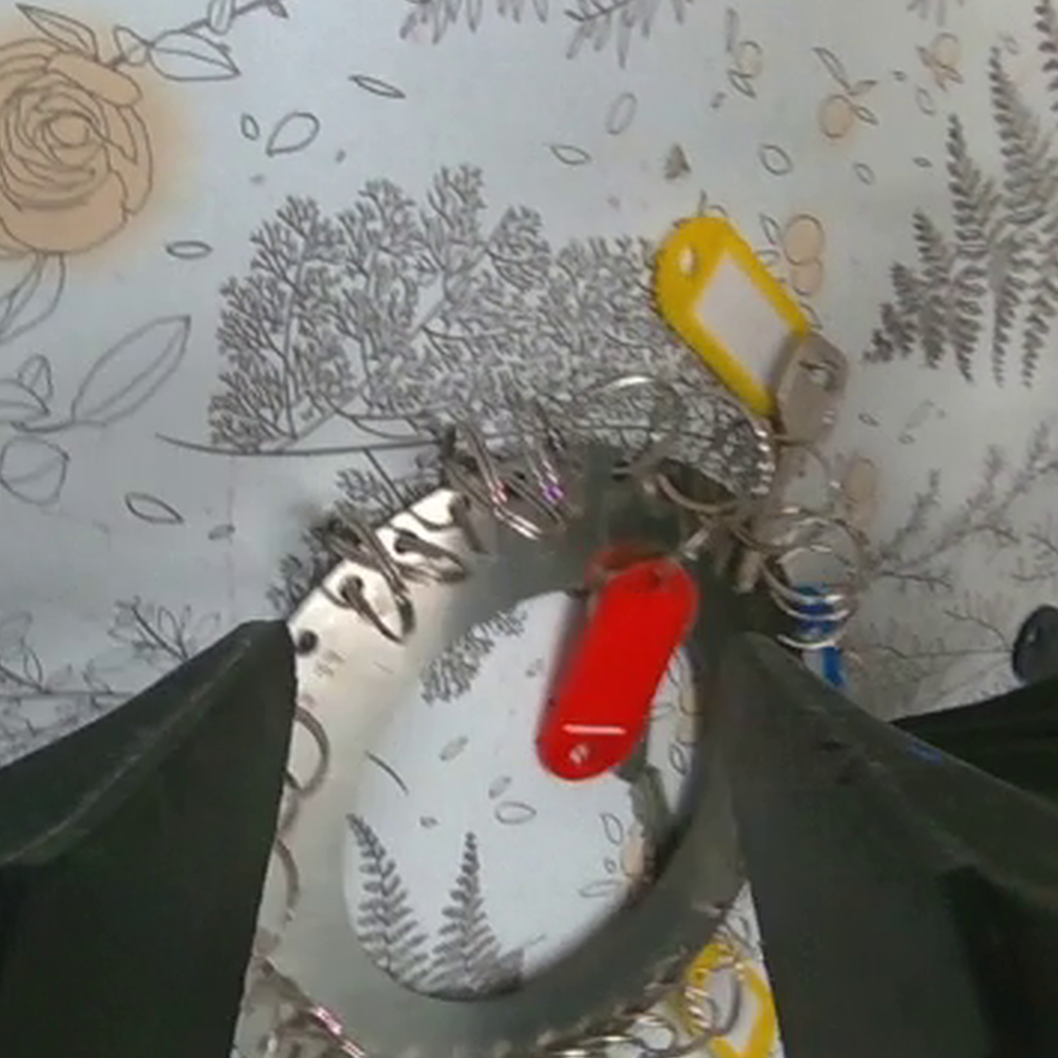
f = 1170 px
If air were blown at the long yellow tag @ <719, 296> from the outside inward toward the photo's middle, which way would the long yellow tag @ <719, 296> be pushed, right or left?

Left

If you rotated this photo by 180 degrees, would the red tag @ <645, 606> be the lower of the two, compared with the long yellow tag @ <719, 296>?

No

Discarding the one that sits lower in the picture, which of the long yellow tag @ <719, 296> or the red tag @ <645, 606> is kept?

The long yellow tag

